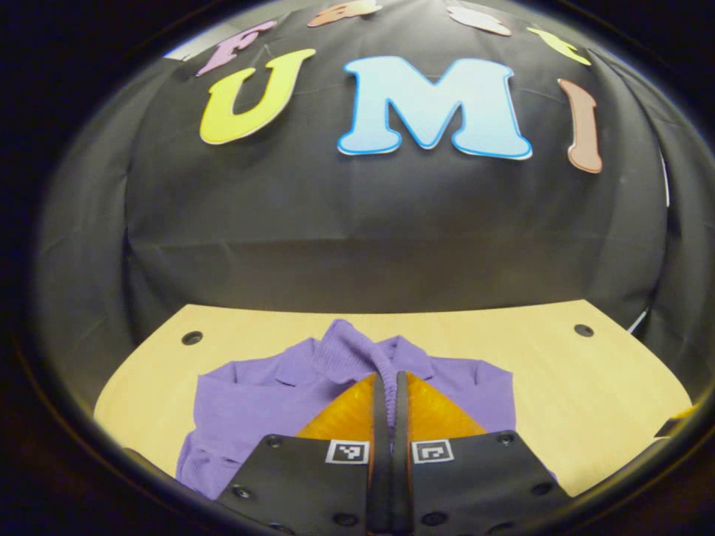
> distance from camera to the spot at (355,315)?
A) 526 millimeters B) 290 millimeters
A) 526 millimeters
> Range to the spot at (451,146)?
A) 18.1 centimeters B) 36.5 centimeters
B) 36.5 centimeters
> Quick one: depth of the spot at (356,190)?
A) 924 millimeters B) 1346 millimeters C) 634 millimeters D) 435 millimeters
D) 435 millimeters
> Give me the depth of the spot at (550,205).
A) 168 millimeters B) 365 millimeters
B) 365 millimeters
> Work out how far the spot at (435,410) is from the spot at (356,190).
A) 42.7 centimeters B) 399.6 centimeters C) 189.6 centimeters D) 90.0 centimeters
A) 42.7 centimeters
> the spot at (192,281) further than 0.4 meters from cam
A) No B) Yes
B) Yes
